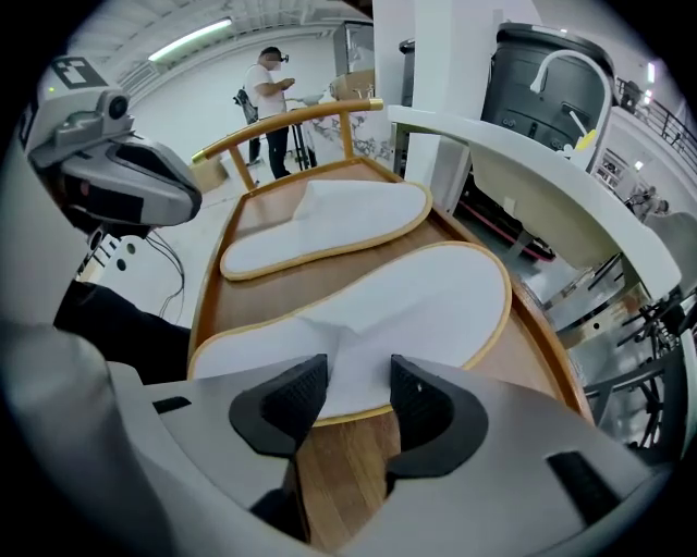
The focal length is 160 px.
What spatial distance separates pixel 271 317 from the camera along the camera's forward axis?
135 mm

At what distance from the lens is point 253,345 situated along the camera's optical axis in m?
0.110

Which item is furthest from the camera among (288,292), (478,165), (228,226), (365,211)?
(478,165)

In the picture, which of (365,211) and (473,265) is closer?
(473,265)

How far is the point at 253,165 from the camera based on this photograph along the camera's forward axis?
2.704m

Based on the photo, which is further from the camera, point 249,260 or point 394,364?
point 249,260

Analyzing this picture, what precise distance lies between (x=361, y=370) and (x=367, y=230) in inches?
5.36

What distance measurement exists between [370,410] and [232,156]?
0.437 meters

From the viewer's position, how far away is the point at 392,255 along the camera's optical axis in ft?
0.531

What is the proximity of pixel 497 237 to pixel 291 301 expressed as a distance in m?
0.991

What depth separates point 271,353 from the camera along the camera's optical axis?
0.354 ft

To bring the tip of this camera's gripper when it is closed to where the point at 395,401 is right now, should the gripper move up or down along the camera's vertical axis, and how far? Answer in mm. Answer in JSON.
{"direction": "down", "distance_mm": 22}

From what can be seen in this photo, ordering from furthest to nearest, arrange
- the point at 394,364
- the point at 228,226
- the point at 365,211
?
1. the point at 228,226
2. the point at 365,211
3. the point at 394,364

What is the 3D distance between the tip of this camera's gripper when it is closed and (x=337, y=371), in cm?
1.3

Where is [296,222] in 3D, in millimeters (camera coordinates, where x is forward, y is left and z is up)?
(205, 79, 74)

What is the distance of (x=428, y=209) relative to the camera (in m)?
0.168

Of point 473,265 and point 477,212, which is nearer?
point 473,265

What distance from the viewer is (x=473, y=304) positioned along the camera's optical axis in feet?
0.358

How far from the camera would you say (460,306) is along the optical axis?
4.34 inches

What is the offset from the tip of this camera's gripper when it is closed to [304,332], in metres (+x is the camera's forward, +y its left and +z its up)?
(0.008, 0.031, 0.013)

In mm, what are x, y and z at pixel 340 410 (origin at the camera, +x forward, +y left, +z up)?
(92, 11, -89)

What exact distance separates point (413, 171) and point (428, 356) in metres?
0.884

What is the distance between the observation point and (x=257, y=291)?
0.153 metres

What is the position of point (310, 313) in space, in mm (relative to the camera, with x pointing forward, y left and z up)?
(121, 35, -27)

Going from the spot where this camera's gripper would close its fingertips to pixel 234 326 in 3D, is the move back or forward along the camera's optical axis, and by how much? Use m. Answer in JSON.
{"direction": "forward", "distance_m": 0.023}

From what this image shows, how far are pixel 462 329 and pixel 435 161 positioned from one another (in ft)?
2.488

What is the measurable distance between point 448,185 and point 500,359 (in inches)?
34.55
